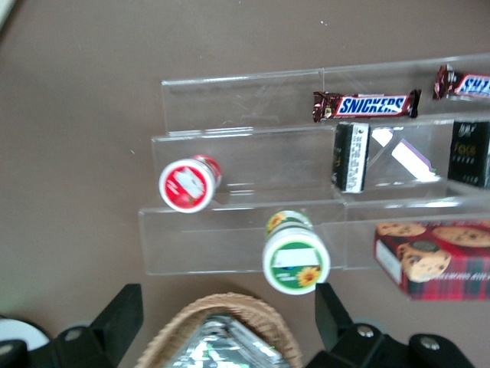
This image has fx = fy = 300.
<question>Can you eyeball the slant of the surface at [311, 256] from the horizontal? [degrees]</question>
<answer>5°.</answer>
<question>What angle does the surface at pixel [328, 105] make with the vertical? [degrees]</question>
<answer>65°.</answer>
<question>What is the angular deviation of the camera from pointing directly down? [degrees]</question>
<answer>11°.</answer>
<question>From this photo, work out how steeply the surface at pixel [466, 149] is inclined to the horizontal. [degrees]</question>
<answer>85°.</answer>
